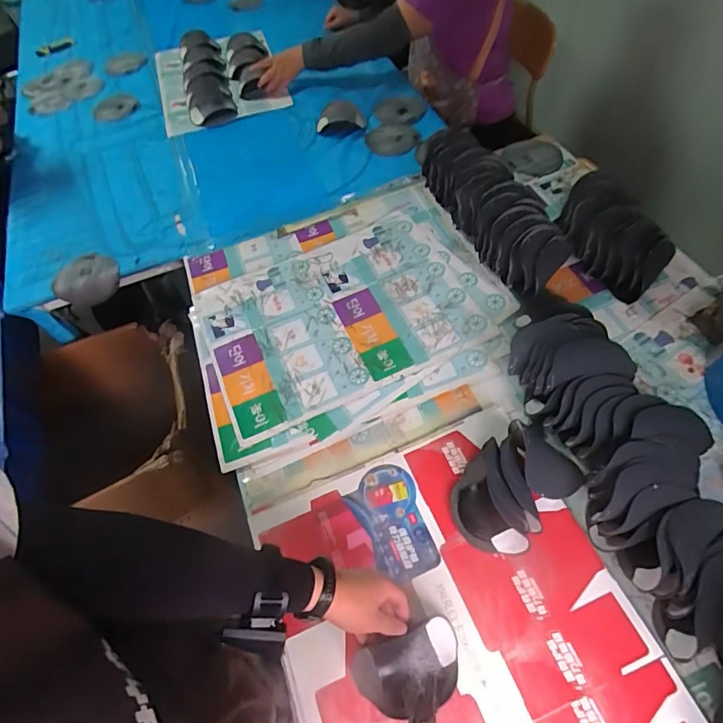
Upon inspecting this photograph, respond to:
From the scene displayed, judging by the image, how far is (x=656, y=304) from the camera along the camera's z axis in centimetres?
90.6

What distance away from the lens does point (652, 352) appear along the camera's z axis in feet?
2.80

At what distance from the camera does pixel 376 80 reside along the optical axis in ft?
5.05

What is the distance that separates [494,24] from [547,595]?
157.0cm

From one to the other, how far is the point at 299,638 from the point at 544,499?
418 millimetres

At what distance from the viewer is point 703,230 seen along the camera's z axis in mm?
1602

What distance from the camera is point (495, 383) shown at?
0.82 meters

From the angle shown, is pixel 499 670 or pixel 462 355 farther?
pixel 462 355

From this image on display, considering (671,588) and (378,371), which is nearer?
(671,588)

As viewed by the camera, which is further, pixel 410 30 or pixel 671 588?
pixel 410 30

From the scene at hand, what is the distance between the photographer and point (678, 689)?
564 millimetres

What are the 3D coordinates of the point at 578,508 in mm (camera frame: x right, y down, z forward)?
(342, 232, 700)

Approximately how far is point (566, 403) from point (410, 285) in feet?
1.35

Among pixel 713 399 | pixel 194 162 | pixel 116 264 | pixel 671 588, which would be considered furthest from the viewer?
pixel 194 162

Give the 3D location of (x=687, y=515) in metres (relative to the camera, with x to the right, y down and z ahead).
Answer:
(0.440, 0.207, 0.600)

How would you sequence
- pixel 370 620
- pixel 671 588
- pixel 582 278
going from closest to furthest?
pixel 370 620
pixel 671 588
pixel 582 278

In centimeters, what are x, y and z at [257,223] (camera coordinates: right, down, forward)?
(-26.7, -35.3, 113.6)

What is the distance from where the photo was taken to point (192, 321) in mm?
970

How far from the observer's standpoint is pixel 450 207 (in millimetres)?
1071

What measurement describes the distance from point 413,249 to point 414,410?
1.307ft

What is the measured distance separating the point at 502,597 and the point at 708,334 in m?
0.64

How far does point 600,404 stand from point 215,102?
144.5cm

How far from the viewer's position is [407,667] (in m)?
0.59
